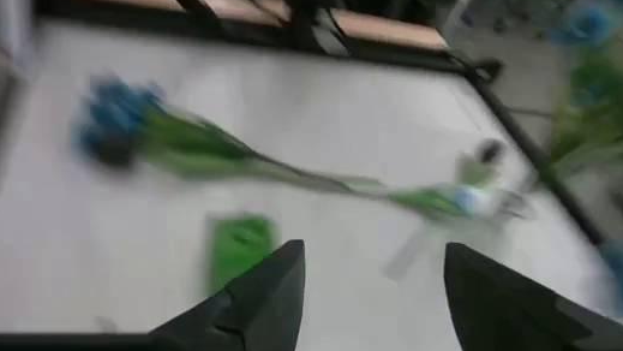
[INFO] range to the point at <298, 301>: 9.1 cm
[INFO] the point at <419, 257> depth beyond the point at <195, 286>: 8.8 cm
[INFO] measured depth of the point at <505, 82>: 282.5 cm
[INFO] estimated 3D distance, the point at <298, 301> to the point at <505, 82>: 318.9 cm
